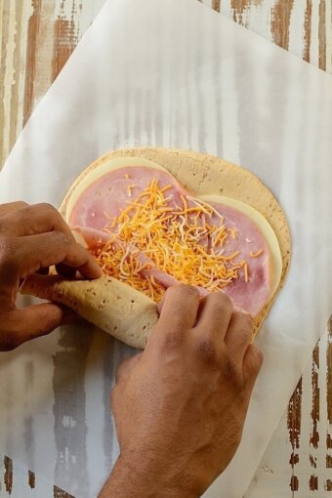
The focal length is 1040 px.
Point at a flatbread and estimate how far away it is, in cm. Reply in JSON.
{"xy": [197, 184], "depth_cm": 92.1}
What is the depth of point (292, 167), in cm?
92.5
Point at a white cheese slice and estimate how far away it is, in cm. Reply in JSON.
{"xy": [262, 228], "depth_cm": 90.4}
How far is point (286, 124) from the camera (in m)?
0.93
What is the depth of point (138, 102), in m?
0.94
